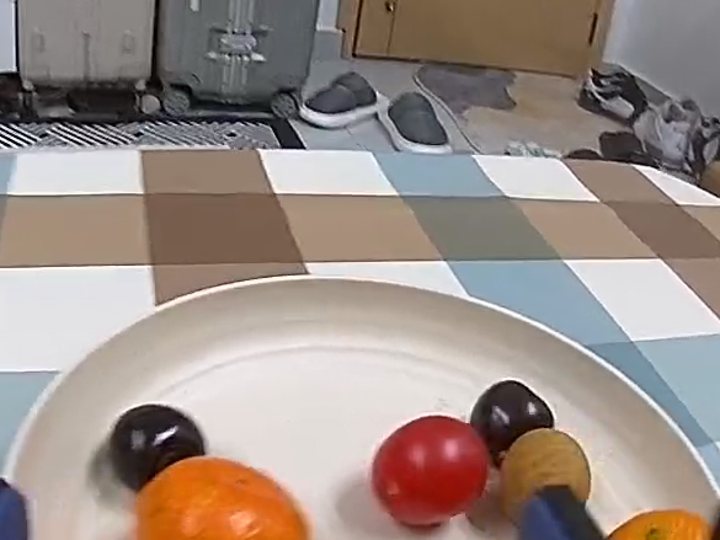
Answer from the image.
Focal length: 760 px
> Quick one: the red tomato at (x=432, y=468) wider than 1.5 centimeters?
Yes
> For the white plate at (x=296, y=373), the stationary target, which direction must the red tomato at (x=432, y=468) be moved horizontally in the image?
Left
> Using the small brown round fruit at (x=542, y=456) as the anchor, say whether the white plate at (x=296, y=373) is right or left of it in the image.
Left
> In the photo, compared with the small brown round fruit at (x=542, y=456), is the white plate at (x=296, y=373) down or up?
Up
> In this photo, which way must the red tomato at (x=432, y=468) travel vertically to reach the white plate at (x=296, y=373): up or down?
Up
